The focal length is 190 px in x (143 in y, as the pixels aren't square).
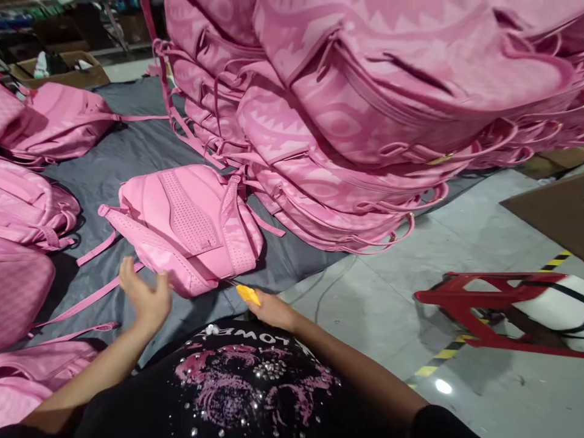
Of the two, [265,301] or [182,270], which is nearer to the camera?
[182,270]

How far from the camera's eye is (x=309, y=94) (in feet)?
1.105

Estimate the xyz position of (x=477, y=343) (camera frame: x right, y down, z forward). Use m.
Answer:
(1.053, 1.003, 1.555)

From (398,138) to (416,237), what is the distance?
6.299 ft

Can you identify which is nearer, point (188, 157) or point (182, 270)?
point (182, 270)

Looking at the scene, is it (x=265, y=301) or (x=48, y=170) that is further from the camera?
(x=48, y=170)

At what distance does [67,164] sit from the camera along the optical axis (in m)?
0.584

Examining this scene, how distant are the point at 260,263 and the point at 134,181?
20.39 inches

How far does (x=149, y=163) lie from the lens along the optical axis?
694 millimetres

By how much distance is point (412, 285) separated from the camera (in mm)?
1744

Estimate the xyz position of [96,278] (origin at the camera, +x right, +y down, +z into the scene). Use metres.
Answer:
(-0.603, 0.254, 0.447)

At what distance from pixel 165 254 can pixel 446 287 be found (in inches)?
74.91

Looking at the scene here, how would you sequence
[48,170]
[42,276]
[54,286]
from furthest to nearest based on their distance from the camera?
[48,170], [54,286], [42,276]

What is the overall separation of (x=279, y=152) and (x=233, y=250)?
31.1 centimetres

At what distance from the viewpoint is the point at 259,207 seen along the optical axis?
0.709 meters

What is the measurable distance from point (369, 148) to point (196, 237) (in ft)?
1.440

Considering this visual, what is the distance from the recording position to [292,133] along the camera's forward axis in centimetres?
41.0

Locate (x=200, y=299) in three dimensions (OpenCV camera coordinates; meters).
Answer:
(-0.267, 0.320, 0.510)

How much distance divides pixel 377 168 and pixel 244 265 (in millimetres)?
382

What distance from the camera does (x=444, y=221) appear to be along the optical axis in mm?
2270

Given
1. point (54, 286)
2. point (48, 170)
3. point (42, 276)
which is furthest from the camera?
point (48, 170)

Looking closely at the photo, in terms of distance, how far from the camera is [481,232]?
7.763 feet

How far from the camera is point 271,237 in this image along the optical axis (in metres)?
0.672
